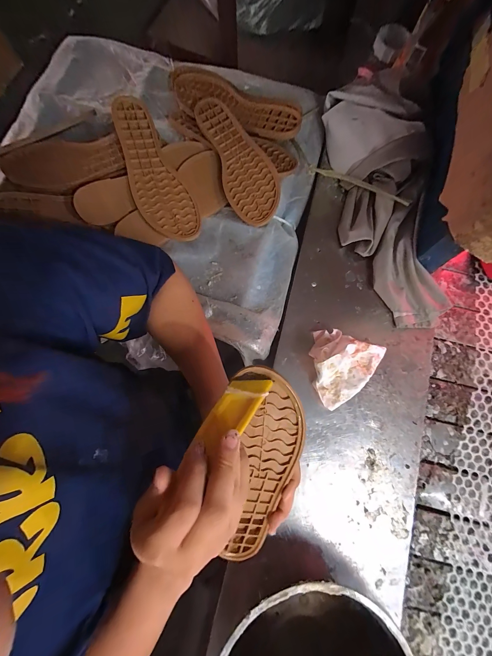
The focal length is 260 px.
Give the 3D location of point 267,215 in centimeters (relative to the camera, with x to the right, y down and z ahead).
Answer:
(3.7, -17.6, 42.1)

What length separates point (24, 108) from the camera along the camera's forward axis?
511 mm

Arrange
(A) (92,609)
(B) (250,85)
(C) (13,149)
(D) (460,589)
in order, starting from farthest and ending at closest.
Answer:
(B) (250,85)
(C) (13,149)
(D) (460,589)
(A) (92,609)

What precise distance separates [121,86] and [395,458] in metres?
0.795

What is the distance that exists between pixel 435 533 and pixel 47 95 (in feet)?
3.177

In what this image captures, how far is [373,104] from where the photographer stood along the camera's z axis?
0.450 m

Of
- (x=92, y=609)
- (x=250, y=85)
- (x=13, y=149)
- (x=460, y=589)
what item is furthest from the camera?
(x=250, y=85)

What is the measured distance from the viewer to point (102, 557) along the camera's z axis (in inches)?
8.52

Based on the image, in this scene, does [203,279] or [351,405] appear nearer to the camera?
[351,405]

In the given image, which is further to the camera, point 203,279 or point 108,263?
point 203,279

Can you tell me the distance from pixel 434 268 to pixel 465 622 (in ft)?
1.656

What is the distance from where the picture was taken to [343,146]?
447 mm

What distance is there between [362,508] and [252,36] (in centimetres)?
106.9

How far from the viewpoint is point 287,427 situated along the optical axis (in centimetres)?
24.9

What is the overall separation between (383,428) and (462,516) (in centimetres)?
18.0

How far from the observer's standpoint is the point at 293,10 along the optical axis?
0.674 metres

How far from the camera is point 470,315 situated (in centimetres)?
42.5

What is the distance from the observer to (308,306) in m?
0.407

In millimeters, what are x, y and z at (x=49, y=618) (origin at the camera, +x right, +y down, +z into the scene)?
(-138, 207, 174)

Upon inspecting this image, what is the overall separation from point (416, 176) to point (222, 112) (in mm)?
332

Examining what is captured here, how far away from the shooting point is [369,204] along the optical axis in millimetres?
421

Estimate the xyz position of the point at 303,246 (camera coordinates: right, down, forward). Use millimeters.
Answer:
(99, -133, 437)

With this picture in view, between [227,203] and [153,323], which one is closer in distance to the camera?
[153,323]
